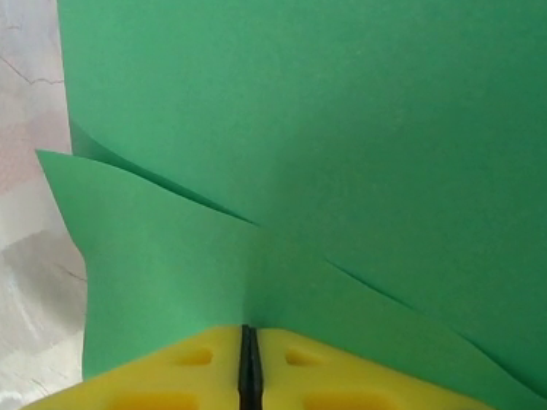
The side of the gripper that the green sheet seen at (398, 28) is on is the right.
